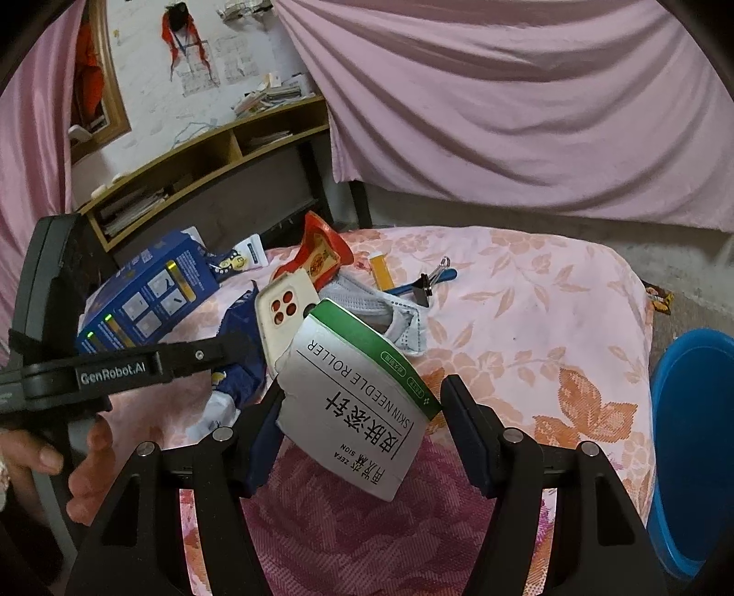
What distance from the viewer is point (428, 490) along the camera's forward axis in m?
0.104

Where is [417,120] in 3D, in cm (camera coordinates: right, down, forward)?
(18.5, -63.8, 80.7)

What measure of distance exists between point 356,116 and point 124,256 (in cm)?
96.8

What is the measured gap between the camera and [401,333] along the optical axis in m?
0.150

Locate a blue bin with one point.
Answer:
(693,436)

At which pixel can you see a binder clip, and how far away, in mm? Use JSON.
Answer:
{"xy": [429, 282], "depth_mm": 222}

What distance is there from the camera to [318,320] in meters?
0.102

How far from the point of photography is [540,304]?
0.178 m

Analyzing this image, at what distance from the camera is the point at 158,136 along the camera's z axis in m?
0.738

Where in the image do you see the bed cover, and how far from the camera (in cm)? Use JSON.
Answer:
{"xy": [528, 312], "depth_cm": 17.9}

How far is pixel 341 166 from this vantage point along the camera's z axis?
1098 mm

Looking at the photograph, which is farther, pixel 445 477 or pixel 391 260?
pixel 391 260

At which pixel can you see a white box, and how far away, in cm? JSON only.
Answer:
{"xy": [353, 404], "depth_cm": 9.1}

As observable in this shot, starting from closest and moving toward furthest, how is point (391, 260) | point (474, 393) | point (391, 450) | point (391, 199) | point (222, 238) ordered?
point (391, 450)
point (474, 393)
point (391, 260)
point (222, 238)
point (391, 199)

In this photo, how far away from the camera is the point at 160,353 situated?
10.4cm

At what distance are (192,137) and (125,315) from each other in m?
1.073

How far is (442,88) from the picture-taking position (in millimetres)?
702

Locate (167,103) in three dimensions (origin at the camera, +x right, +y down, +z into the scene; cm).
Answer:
(-79.5, -81.8, 70.0)

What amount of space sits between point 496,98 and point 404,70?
329 mm

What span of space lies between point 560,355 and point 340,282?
150 millimetres

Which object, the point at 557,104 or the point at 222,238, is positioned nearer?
the point at 557,104
